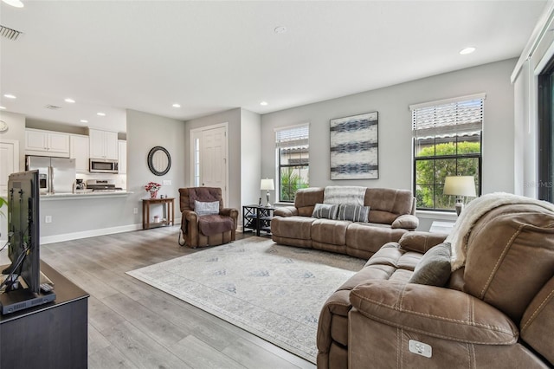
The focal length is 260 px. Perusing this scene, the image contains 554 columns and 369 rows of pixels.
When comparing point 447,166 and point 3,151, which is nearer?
point 447,166

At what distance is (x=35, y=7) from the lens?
2.25 meters

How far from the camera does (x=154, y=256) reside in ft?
12.2

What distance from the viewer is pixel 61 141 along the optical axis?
661 cm

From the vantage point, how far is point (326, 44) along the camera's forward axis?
115 inches

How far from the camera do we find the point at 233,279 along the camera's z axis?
284 centimetres

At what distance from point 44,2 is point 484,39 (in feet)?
14.1

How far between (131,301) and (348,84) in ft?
13.3

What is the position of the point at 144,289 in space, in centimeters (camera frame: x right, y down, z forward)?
(-132, 105, 259)

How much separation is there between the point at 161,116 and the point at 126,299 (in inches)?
191

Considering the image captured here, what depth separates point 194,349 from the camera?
167 centimetres

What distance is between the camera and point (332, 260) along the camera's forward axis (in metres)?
3.49

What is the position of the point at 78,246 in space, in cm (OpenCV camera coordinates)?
(-331, 103, 431)

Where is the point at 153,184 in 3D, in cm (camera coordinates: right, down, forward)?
(-280, -1, 589)

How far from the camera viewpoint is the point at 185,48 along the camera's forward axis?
299 cm

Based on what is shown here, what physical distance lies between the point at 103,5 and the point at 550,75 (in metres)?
4.15

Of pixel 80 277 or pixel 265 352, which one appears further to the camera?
pixel 80 277

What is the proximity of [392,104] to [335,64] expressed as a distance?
141cm

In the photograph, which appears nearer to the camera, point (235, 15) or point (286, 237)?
point (235, 15)

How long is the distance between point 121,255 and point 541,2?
215 inches

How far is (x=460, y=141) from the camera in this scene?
12.3ft

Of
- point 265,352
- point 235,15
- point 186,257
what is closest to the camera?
point 265,352

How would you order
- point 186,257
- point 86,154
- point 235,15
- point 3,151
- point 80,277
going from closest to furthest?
point 235,15 → point 80,277 → point 186,257 → point 3,151 → point 86,154
